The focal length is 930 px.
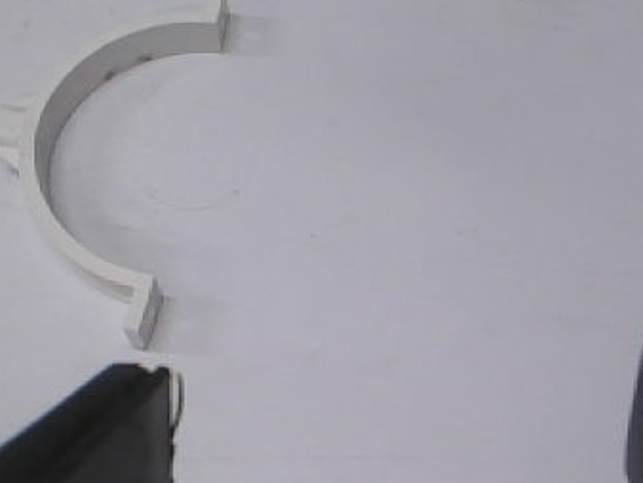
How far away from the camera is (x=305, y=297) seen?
34.8 cm

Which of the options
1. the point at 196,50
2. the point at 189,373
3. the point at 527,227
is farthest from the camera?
the point at 196,50

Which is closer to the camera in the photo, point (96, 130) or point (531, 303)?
point (531, 303)

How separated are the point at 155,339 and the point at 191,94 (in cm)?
10.5

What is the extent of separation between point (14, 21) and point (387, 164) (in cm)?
16.7

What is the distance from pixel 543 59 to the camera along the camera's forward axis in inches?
15.49

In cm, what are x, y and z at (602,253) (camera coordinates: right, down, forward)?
(10.9, 0.5, 35.5)

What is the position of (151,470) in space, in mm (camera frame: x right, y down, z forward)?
(-20, 27, 115)

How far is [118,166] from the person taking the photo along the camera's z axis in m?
0.371

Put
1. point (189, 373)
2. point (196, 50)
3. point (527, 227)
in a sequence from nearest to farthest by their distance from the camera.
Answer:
point (189, 373)
point (527, 227)
point (196, 50)

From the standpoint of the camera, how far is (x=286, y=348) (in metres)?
0.339

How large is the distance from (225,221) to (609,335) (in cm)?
15.1

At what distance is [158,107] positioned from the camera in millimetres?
383

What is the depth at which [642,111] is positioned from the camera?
1.254 ft

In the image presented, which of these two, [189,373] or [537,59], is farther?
[537,59]

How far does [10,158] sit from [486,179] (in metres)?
0.183

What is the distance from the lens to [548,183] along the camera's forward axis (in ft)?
1.207

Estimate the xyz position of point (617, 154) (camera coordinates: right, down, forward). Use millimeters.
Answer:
(121, -35, 373)

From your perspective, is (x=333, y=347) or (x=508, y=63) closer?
(x=333, y=347)

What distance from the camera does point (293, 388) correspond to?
1.093ft

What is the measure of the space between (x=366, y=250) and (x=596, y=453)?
0.364ft

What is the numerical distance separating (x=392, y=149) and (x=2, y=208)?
0.150 meters

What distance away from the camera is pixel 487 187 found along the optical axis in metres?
0.367
